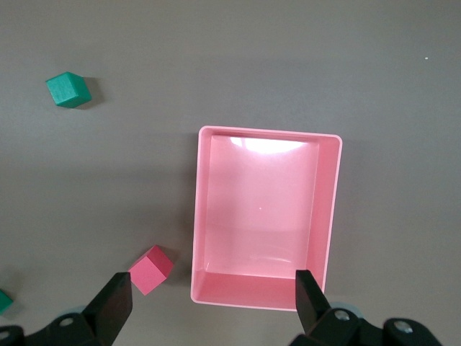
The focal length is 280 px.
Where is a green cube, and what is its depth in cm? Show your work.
Location: (68, 88)
Edges: (53, 97), (85, 82)
Apparent span = sqrt((85 - 53)^2 + (97 - 82)^2) = 35 px
True span: about 6.5 cm
Depth = focal length * true span / apparent span = 280 * 6.5 / 35 = 52.0 cm
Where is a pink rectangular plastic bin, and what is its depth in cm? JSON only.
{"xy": [266, 182], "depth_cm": 57.1}
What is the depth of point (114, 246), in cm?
60.5
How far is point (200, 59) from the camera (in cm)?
54.6
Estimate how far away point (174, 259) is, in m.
0.603
